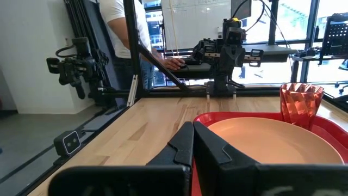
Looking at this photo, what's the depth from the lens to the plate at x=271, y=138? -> 0.41 m
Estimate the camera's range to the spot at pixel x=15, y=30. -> 2.51 m
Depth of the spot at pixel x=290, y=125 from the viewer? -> 0.41 m
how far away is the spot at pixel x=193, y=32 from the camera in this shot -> 3.10 m
